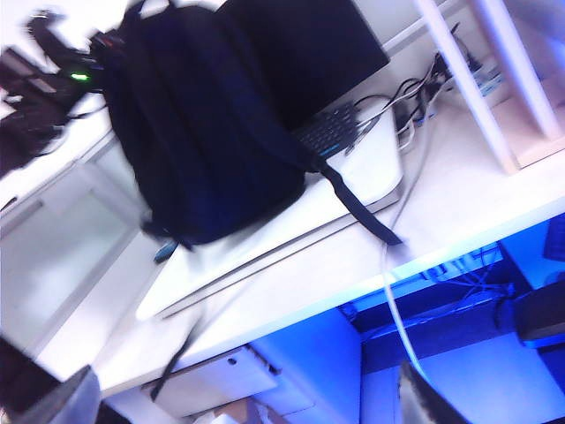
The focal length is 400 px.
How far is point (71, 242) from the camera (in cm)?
125.4
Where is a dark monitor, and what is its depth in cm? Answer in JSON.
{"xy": [316, 48], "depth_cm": 91.8}
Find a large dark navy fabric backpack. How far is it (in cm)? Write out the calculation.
Location: (213, 155)
Edge pixels: (152, 211), (276, 116)
Span in pixels = √((276 - 152)² + (211 - 116)²) = 156 px
True span ≈ 31.7 cm
Depth = focal length × true span / span in pixels = 400 × 31.7 / 156 = 81.3 cm
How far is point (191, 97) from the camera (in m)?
0.72
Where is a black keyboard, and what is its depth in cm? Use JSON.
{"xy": [332, 132], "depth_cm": 97.6}
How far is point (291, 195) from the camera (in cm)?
87.2
